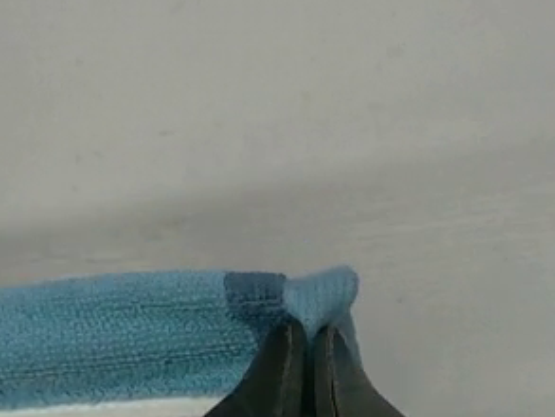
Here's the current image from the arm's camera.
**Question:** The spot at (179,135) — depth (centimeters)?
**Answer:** 48.8 cm

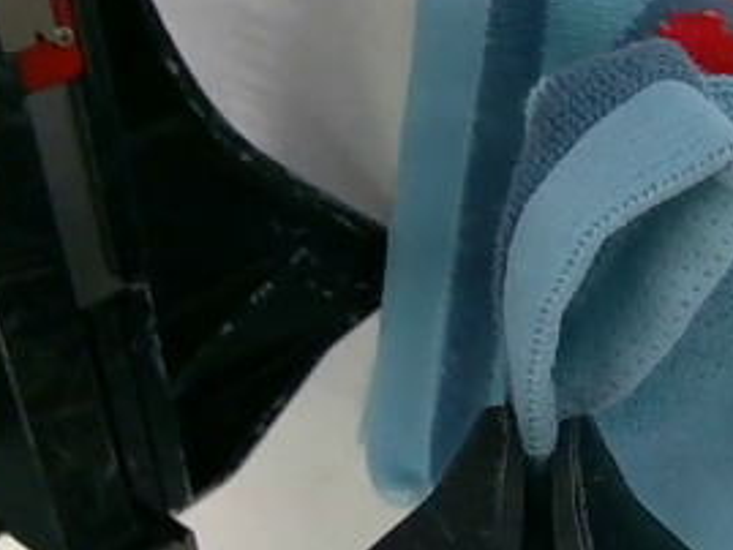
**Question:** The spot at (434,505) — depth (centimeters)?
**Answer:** 10.6 cm

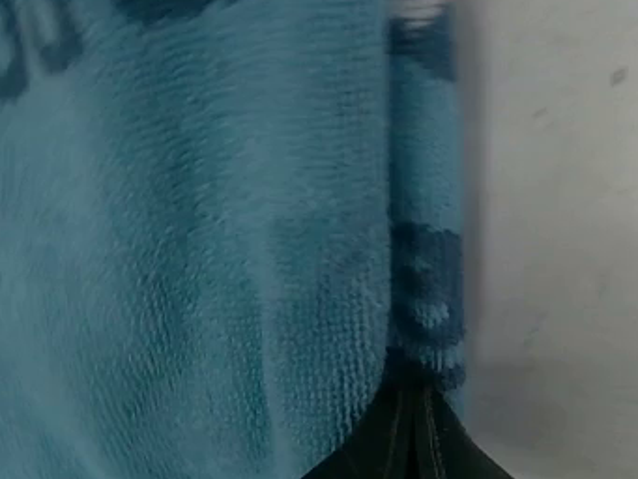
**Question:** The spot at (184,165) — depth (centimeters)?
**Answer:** 13.5 cm

